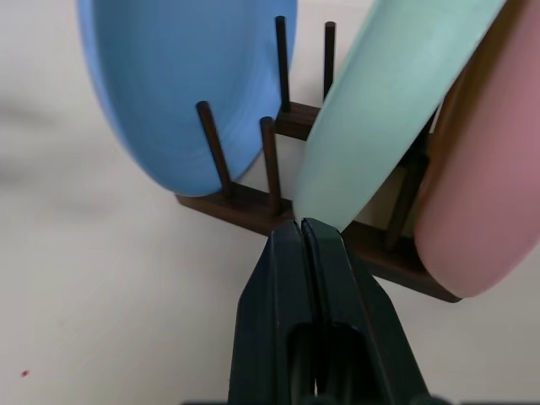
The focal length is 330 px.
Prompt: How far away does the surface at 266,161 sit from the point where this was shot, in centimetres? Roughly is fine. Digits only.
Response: 20

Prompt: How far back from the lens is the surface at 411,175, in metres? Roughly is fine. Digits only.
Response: 0.16

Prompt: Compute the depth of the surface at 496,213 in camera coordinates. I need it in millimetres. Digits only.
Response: 100

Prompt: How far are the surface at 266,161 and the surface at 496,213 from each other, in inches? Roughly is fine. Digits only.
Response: 5

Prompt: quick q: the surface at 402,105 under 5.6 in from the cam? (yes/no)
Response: Yes.

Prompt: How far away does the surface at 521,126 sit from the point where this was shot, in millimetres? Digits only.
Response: 86

